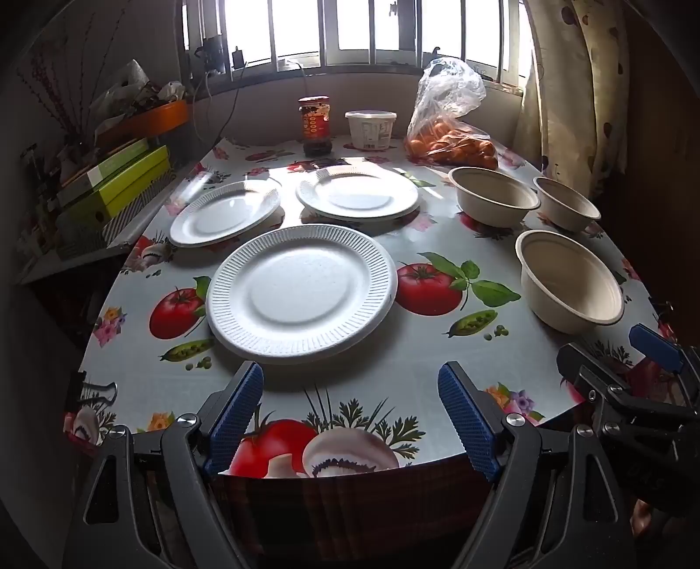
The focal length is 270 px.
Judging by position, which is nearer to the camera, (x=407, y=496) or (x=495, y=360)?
(x=407, y=496)

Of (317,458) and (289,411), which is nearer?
(317,458)

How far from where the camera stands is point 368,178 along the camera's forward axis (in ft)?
1.333

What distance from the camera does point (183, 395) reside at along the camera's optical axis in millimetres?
171

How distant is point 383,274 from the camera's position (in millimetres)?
237

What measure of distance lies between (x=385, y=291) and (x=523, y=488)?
18.6 cm

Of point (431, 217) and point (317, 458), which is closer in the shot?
point (317, 458)

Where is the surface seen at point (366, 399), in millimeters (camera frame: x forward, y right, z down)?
(169, 12, 71)

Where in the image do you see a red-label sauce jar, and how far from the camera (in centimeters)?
[314, 127], 49.6 centimeters

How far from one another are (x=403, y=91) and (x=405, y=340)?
2.499ft

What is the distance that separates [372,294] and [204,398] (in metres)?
0.160

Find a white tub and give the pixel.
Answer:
(371, 129)

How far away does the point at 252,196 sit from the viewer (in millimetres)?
379

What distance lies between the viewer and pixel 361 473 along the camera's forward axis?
5.17 inches

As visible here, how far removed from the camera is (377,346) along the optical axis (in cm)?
19.9

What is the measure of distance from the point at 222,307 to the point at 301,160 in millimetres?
425

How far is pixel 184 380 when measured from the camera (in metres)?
0.180

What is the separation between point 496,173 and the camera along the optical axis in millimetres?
334

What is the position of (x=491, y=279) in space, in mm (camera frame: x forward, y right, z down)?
(246, 146, -15)
